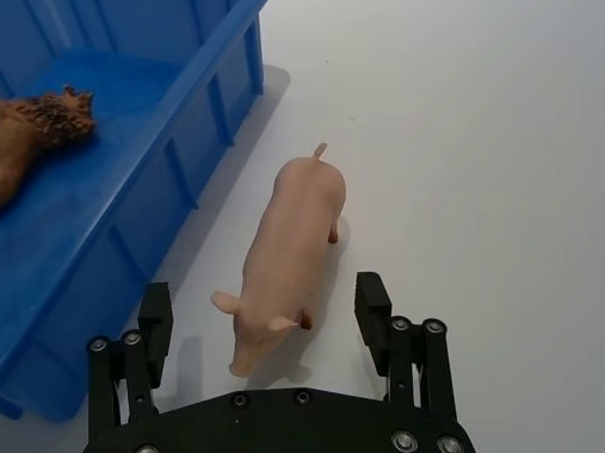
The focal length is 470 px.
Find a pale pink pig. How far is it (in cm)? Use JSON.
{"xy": [290, 236], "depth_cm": 17.7}
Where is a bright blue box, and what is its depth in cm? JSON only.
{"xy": [224, 99], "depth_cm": 24.3}
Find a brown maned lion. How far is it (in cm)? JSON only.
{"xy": [11, 141], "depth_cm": 25.9}
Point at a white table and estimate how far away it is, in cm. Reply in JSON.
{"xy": [491, 100], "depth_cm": 27.9}
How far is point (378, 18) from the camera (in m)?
0.344
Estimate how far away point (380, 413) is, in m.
0.107
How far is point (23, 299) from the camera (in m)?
0.145
